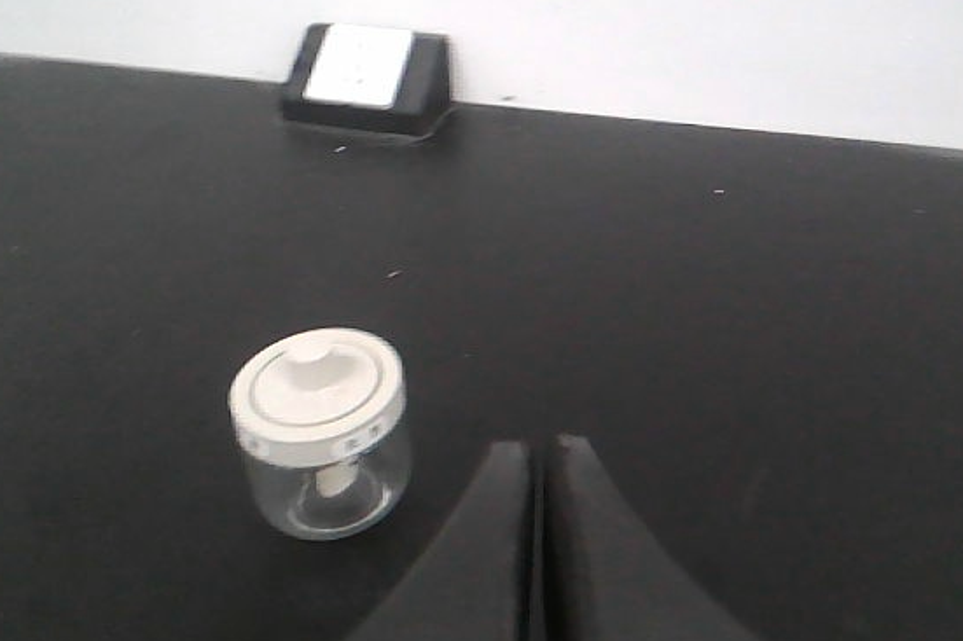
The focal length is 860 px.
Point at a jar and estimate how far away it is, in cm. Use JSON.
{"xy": [318, 456], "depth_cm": 38.5}
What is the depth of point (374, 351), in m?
0.429
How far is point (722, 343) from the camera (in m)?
0.559
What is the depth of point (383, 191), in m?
0.728
